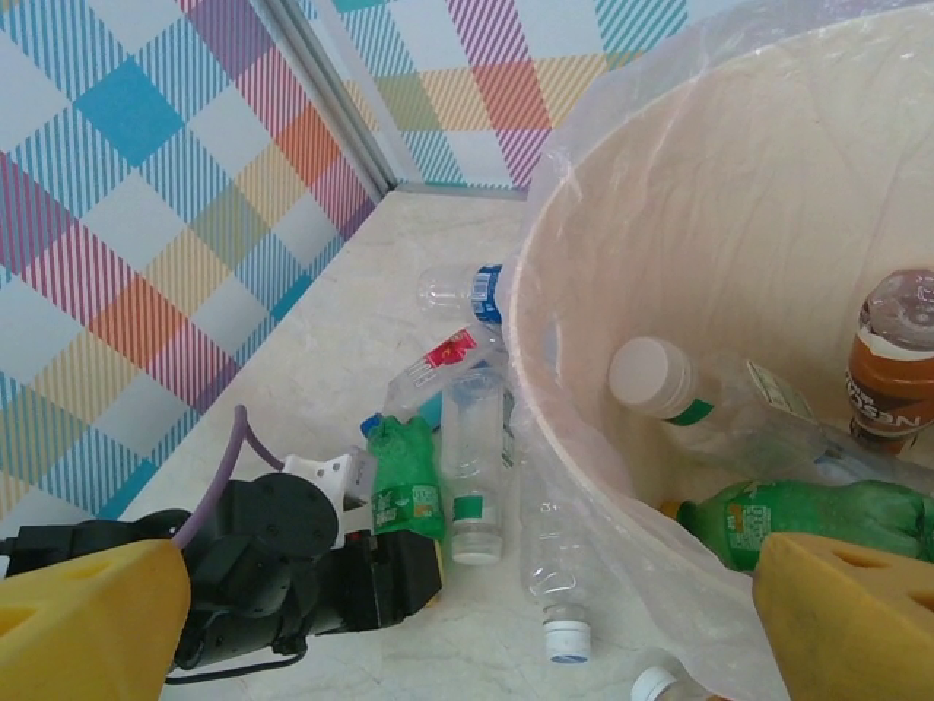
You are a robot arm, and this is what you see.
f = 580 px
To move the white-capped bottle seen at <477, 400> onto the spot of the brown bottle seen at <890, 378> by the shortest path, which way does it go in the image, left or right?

right

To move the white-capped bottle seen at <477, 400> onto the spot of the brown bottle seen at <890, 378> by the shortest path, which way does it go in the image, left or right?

right

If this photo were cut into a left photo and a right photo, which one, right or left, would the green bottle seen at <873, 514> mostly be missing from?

left

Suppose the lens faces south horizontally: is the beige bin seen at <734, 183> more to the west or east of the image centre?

west

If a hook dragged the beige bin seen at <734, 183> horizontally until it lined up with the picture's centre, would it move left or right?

left

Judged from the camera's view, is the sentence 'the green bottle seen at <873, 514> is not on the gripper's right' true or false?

false

